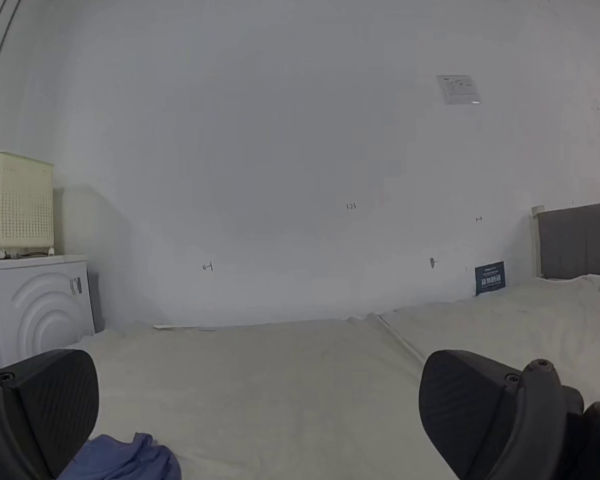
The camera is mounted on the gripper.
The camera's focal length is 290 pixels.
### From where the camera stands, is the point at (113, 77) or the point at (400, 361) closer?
point at (400, 361)

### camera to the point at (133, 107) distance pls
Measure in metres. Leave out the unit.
1.24

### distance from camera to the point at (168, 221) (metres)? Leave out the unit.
1.23

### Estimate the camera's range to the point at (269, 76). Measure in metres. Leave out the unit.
1.22

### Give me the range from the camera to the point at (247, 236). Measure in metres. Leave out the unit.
1.22

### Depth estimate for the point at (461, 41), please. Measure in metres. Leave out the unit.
1.19

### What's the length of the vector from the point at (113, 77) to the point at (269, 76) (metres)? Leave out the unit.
0.94

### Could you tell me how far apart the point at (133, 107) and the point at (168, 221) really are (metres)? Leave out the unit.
0.67

